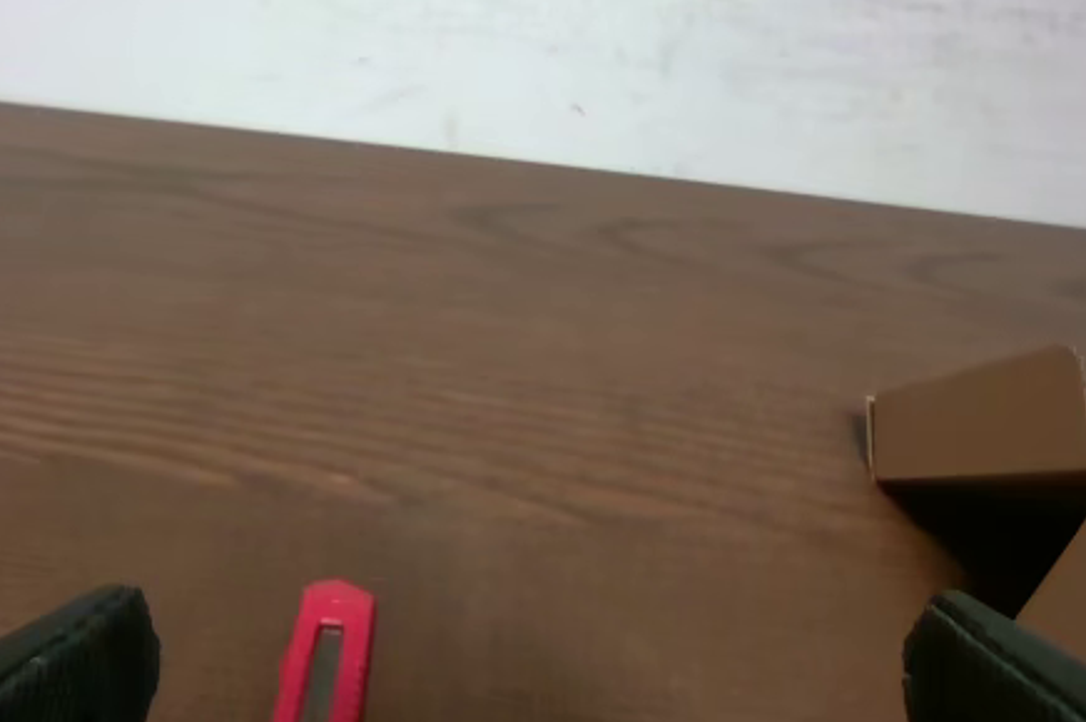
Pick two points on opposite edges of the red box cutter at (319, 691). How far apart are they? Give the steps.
True size ≈ 2.4 cm
Opposite edges: (283, 683), (361, 700)
Size in pixels = sqrt((361 - 283)^2 + (700 - 683)^2) = 80 px
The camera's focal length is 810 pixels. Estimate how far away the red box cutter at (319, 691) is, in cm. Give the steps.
Depth = focal length * true size / size in pixels = 810 * 2.4 / 80 = 24.3 cm
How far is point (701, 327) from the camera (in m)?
0.437
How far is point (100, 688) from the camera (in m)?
0.087
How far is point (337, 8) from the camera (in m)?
0.531
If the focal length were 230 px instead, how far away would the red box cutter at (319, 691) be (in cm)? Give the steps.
Depth = focal length * true size / size in pixels = 230 * 2.4 / 80 = 6.9 cm
